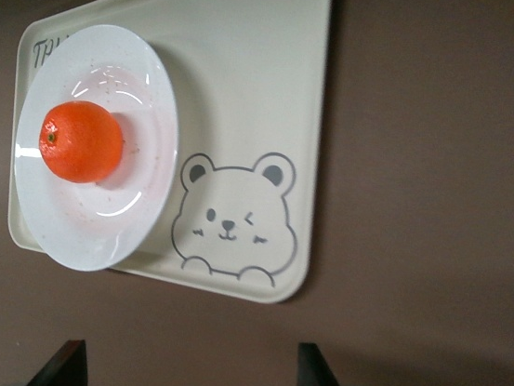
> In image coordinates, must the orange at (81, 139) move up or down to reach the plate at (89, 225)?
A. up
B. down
B
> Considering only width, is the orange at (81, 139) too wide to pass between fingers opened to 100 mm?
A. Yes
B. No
B
